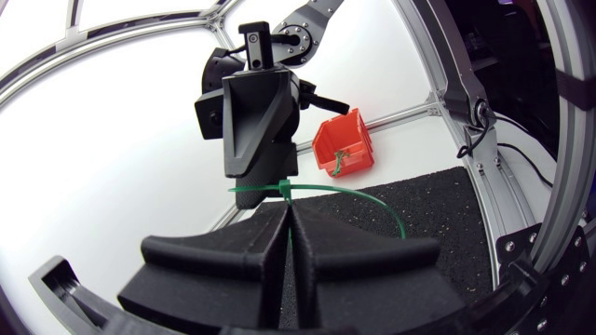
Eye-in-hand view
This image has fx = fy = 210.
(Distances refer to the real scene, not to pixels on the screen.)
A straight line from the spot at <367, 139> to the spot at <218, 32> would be 79.9 cm long.
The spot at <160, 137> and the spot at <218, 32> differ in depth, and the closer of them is the spot at <160, 137>.
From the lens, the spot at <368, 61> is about 66.8 cm away.
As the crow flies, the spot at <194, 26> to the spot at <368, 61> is 74.8 cm.
